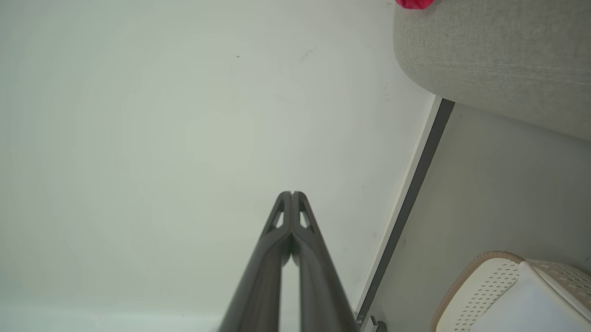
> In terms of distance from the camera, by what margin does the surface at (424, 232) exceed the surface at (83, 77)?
approx. 202 mm
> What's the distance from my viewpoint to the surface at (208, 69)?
approx. 544 mm
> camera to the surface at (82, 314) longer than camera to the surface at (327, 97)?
yes
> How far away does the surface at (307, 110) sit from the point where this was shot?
approx. 606 mm
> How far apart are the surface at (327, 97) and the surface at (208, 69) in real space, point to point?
approx. 300 mm
